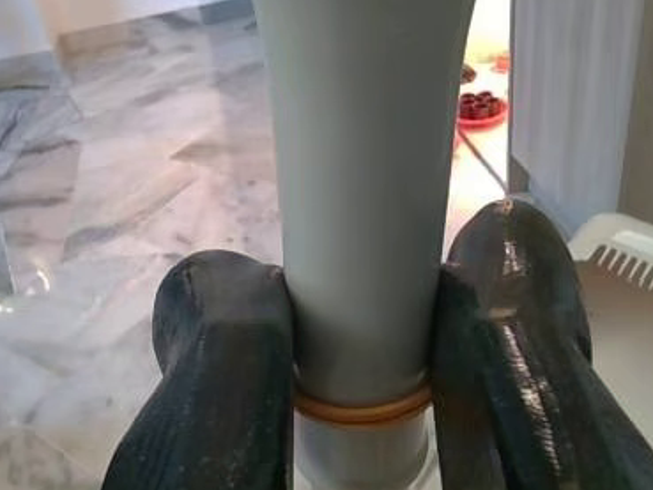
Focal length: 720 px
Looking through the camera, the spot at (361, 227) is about 8.2 centimeters away.
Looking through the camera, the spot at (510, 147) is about 142.6 centimeters away.
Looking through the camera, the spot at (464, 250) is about 9.5 centimeters away.
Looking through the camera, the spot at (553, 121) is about 122.0 centimeters away.
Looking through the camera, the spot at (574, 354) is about 7.5 centimeters away.
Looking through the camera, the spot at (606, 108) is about 103.6 centimeters away.
